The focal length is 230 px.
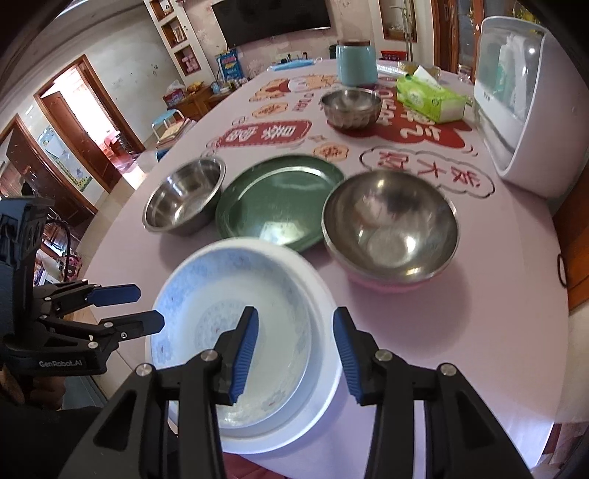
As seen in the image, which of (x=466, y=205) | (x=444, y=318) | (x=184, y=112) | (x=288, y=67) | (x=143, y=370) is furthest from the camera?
(x=184, y=112)

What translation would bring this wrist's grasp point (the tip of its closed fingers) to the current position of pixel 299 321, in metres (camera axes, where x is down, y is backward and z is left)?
(0.022, -0.060, -0.003)

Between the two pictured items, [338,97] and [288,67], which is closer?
[338,97]

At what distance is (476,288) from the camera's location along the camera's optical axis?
180 millimetres

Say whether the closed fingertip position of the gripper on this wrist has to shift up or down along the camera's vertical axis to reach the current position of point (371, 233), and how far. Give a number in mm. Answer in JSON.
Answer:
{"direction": "up", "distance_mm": 56}

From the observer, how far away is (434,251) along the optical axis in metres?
0.162

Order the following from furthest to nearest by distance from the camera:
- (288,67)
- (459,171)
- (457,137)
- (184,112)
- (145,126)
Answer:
(145,126) > (184,112) > (288,67) > (457,137) > (459,171)

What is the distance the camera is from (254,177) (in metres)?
0.314

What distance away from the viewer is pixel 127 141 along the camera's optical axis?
243.1 centimetres

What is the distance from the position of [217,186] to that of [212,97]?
238.6cm

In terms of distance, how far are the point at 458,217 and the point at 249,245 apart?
253 mm

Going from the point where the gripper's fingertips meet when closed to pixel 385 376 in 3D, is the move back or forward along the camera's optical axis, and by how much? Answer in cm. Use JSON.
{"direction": "back", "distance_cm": 6.3}

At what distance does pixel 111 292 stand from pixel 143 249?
0.185m

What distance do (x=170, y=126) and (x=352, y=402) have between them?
1645 mm

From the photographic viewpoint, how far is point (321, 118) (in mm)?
394

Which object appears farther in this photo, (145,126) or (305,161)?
(145,126)

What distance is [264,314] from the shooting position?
21.1 cm

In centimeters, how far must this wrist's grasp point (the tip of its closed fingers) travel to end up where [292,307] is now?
7.0

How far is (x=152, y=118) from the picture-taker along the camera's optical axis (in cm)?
256.4

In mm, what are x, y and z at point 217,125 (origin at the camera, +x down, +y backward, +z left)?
(-335, -495, 205)

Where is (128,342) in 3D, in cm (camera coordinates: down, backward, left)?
(12.7, -23.8, 23.9)

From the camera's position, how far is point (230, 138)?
1.418ft

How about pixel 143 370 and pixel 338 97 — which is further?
pixel 338 97

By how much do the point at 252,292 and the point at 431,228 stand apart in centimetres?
18.1

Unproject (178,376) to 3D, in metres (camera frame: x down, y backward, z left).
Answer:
(0.046, -0.068, 0.044)

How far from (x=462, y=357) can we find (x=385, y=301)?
101 millimetres

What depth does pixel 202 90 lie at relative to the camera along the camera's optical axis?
1.813m
